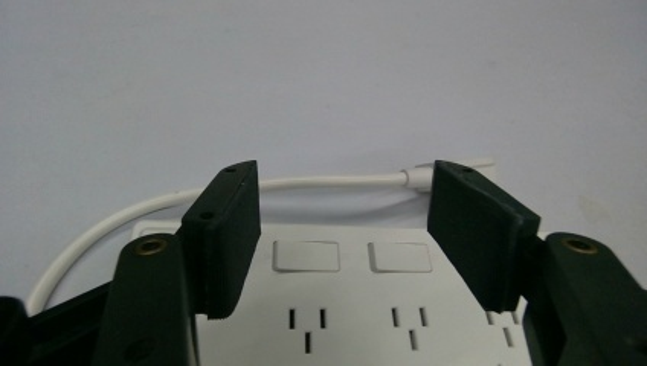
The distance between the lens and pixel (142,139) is 20 cm.
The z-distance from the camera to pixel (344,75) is 25 cm.
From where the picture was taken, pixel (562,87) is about 29 cm away.
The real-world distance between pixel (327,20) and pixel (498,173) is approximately 19 cm.
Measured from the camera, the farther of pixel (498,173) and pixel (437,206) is pixel (498,173).
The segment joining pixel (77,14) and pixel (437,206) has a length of 29 cm.
